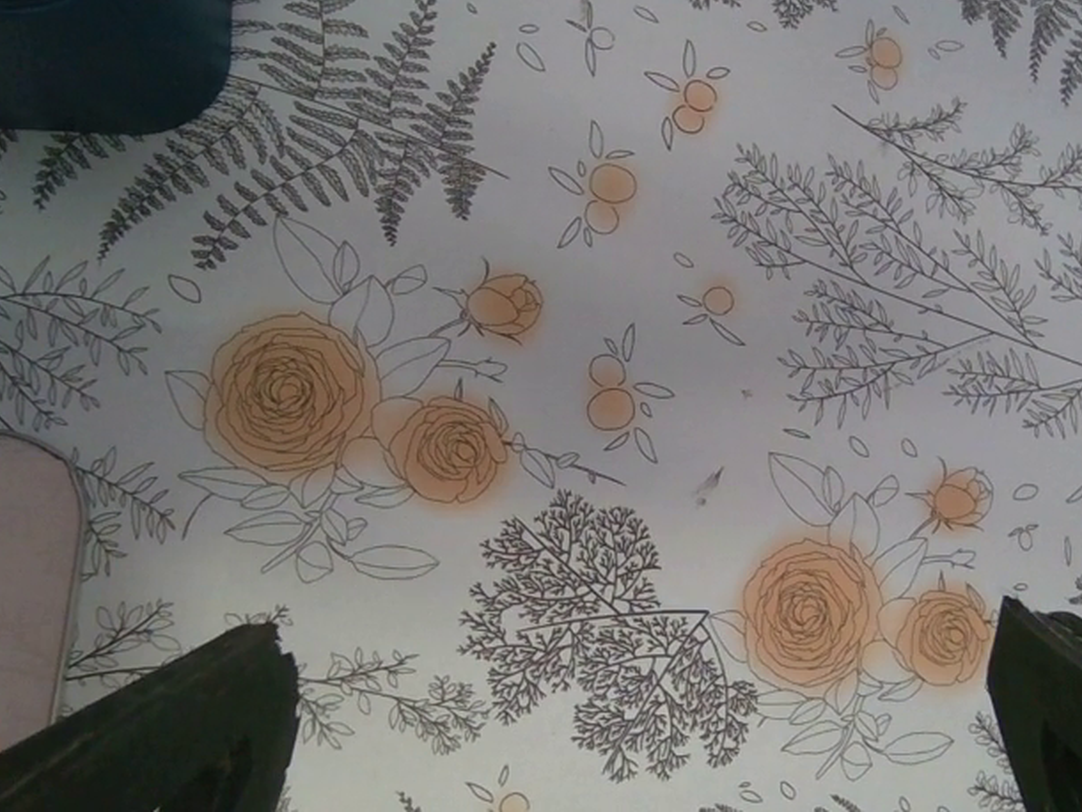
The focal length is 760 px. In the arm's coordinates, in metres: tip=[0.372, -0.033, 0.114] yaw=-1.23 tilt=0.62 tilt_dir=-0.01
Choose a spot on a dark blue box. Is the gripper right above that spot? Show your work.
Dark blue box: pixel (36, 45)
Going straight down, the gripper lands at: (568, 579)
Error right in the image ~ -0.108 m
Error up in the image ~ 0.107 m
Image right, in the arm's axes = (cos(yaw), sin(yaw)) = (cos(-1.23), sin(-1.23)) = (0.334, -0.942)
Image up, in the arm's axes = (-sin(yaw), cos(yaw)) = (0.942, 0.334)
Move = error right * image right + error up * image up = -0.108 * (0.334, -0.942) + 0.107 * (0.942, 0.334) = (0.065, 0.137) m
Goal = tip + move = (0.372, -0.033) + (0.065, 0.137) = (0.437, 0.104) m
Length of the move = sqrt(0.065**2 + 0.137**2) = 0.152 m
Lined up (within 0.02 m)? 0.152 >= 0.02, so no
